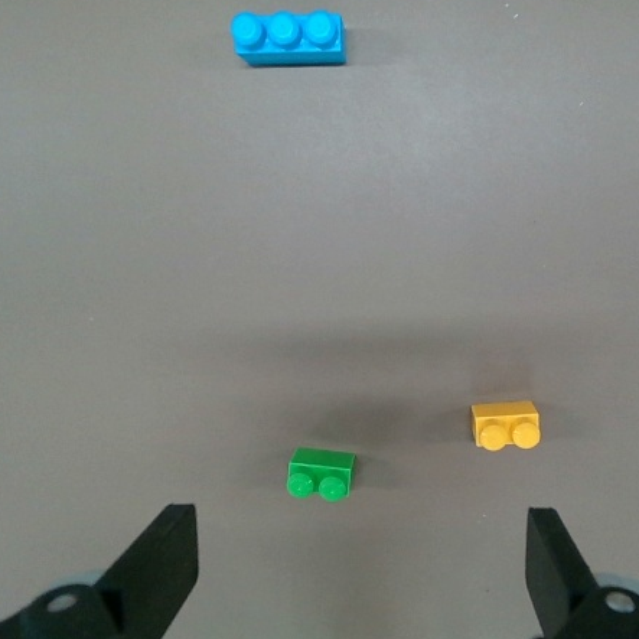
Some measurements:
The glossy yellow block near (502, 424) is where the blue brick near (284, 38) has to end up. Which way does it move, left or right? right
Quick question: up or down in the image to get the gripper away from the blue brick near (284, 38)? down
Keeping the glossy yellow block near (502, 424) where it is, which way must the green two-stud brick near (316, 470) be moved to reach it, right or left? right
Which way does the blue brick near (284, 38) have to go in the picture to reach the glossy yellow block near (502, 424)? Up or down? down
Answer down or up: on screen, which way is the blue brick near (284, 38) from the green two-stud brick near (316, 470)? up
